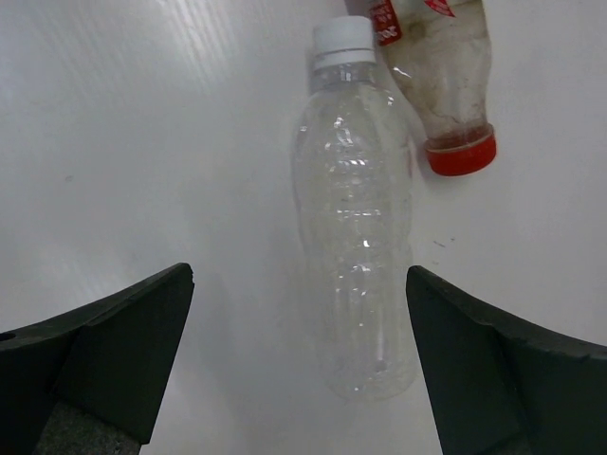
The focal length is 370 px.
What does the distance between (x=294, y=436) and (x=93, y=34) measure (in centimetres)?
29.6

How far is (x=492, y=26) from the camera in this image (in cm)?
23.5

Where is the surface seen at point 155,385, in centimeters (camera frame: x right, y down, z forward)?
(-4.9, 5.1, 11.6)

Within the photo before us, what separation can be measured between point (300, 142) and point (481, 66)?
0.105 m

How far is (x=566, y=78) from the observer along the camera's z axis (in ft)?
0.842

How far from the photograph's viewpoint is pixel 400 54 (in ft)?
0.644

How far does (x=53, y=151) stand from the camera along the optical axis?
0.199 m

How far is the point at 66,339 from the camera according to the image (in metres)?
0.076

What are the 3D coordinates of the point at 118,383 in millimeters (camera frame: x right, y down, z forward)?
(-50, 41, 94)

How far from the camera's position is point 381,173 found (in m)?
0.197

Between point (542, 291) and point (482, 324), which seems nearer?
point (482, 324)

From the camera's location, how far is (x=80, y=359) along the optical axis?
79mm

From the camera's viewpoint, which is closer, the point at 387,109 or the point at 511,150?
the point at 387,109

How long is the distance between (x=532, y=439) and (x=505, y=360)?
0.045 feet

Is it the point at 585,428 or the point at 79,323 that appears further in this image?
the point at 79,323

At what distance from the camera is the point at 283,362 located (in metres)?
0.266

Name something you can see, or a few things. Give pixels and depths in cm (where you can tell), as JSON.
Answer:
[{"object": "shorter bottle", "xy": [441, 76], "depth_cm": 19.6}, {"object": "clear crinkled plastic bottle", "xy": [357, 238]}]
